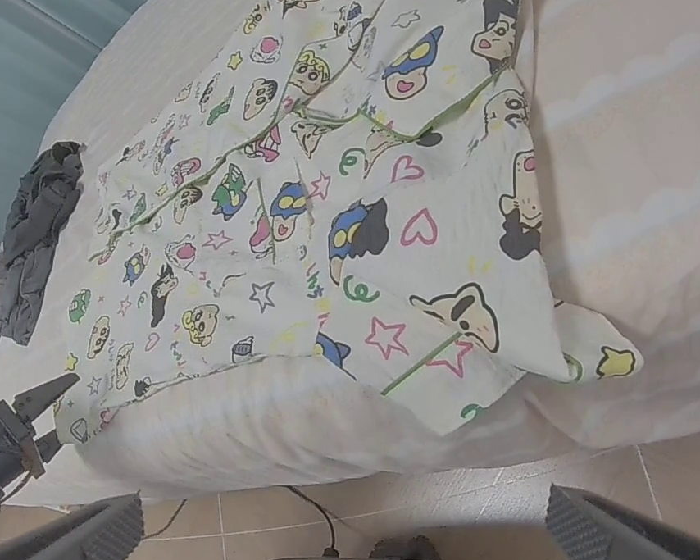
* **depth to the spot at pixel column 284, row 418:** 28.1 cm
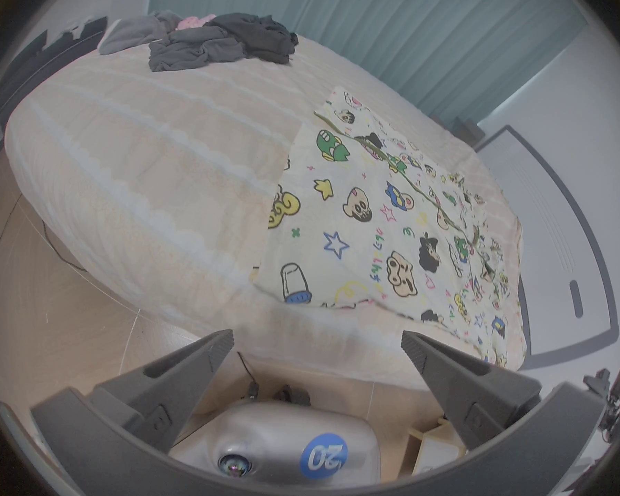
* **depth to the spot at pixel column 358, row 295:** 14.6 cm
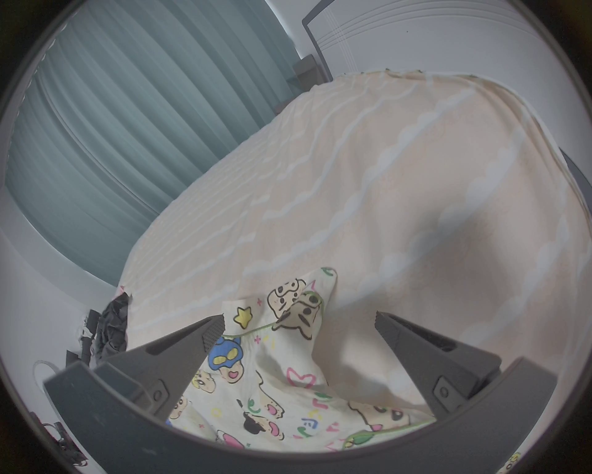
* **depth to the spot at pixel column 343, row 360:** 10.9 cm
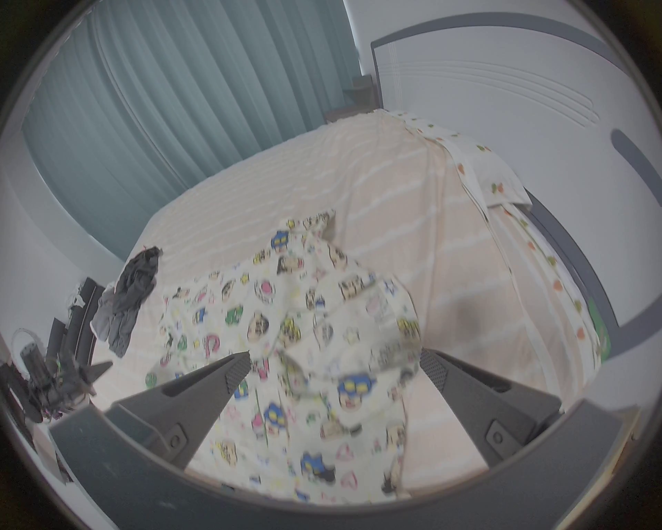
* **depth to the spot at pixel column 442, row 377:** 7.0 cm
